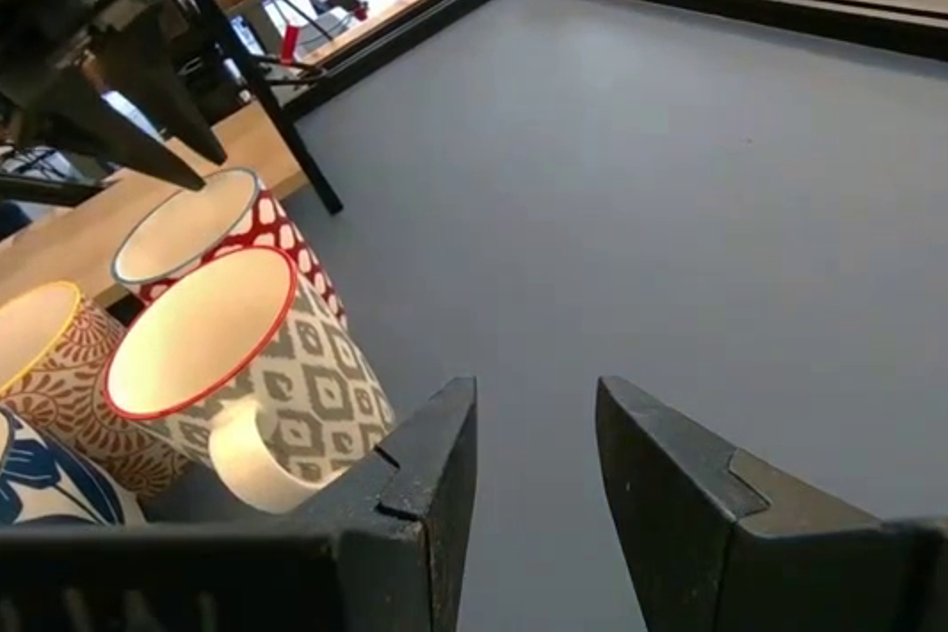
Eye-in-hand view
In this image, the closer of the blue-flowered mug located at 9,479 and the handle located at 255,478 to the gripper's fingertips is the handle.
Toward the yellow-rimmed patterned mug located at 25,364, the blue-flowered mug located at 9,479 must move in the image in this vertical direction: up.
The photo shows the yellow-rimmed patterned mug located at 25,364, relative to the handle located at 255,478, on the left.
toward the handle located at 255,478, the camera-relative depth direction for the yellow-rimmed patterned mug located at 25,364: closer
